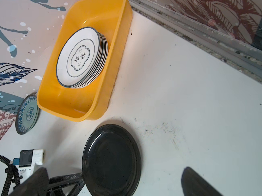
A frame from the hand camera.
The black plate seen at (111, 164): still ahead of the fingertips after they advance 3 in in the direction they face? Reply YES or NO. Answer: YES
how much to nudge the hand left or right for the black plate seen at (111, 164)
Use inches. Digits only. Count right as positive. Answer: -0.2
